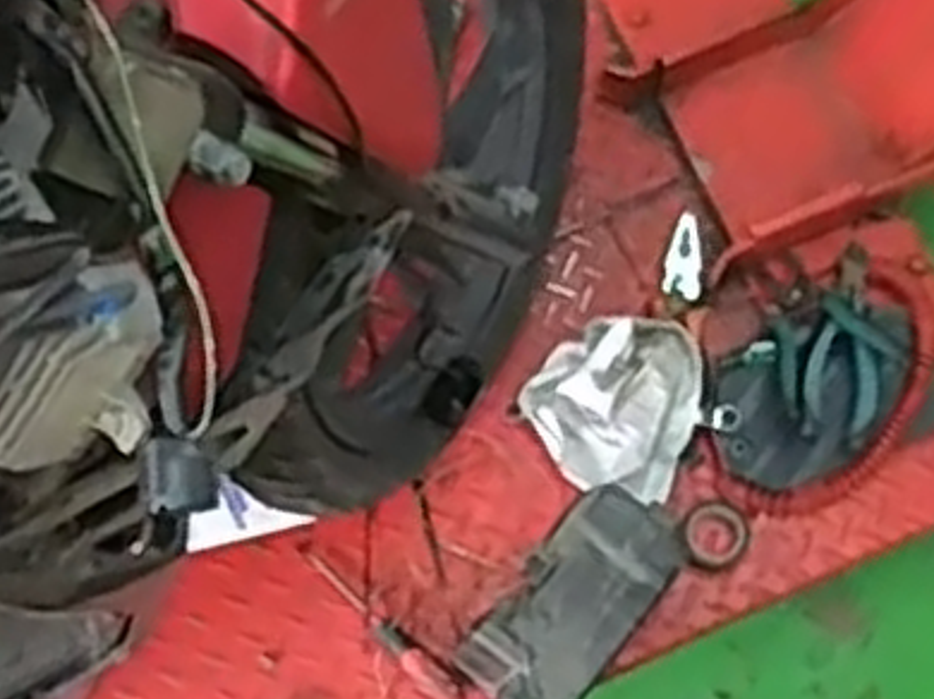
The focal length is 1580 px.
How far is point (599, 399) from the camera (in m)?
1.242
